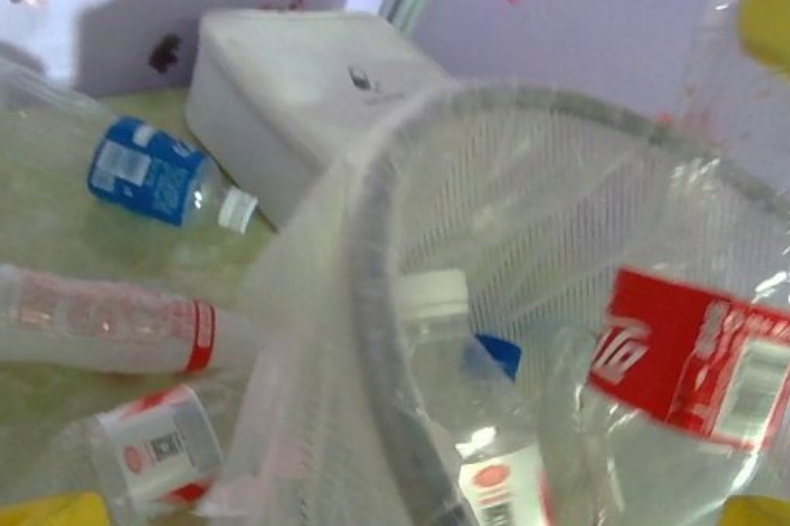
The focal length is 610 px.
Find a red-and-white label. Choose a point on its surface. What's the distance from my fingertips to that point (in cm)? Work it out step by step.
Where the fingertips would meet: pixel (410, 486), depth ≈ 9.5 cm
Red-and-white label: pixel (705, 359), depth ≈ 19.1 cm
Forward = object depth − fingertip depth = 19.1 − 9.5 = 9.6 cm
Right of the fingertips ≈ 9.4 cm
Down from the fingertips ≈ -1.0 cm
Total distance = √(forward² + right² + down²) = √(9.6² + 9.4² + (-1.0)²) = 13.5 cm
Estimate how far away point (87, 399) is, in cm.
36.6
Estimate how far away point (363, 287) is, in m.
0.126
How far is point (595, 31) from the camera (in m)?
0.658
